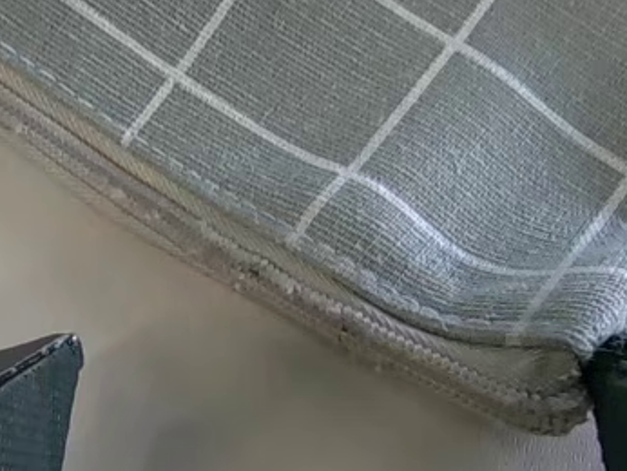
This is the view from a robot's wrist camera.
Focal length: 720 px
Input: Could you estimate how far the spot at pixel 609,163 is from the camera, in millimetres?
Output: The spot at pixel 609,163 is at a depth of 113 mm.
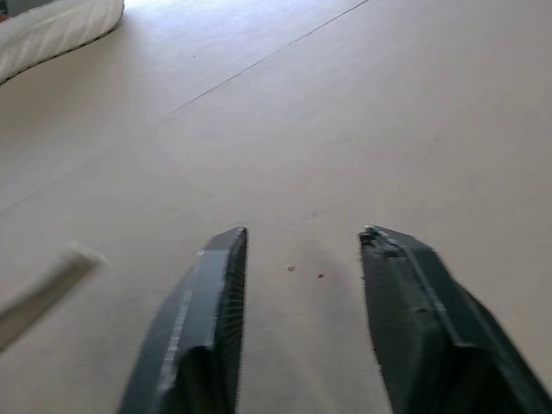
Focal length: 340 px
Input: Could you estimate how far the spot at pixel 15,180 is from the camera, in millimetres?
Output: The spot at pixel 15,180 is at a depth of 225 mm.
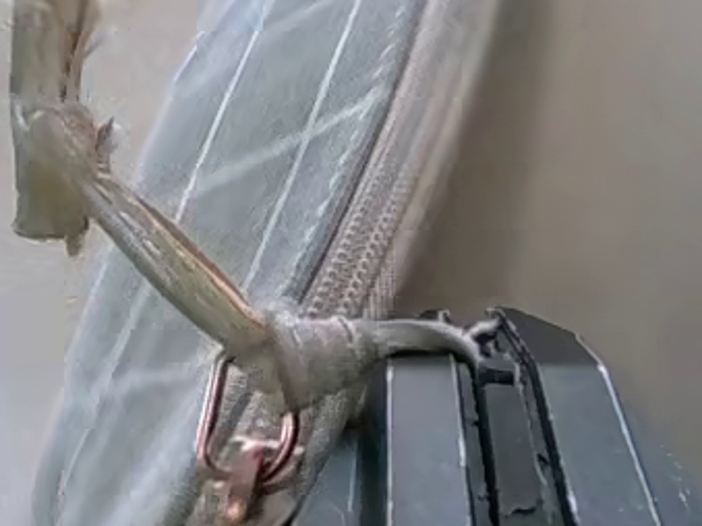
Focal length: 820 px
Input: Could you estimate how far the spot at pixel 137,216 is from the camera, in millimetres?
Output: The spot at pixel 137,216 is at a depth of 86 mm.
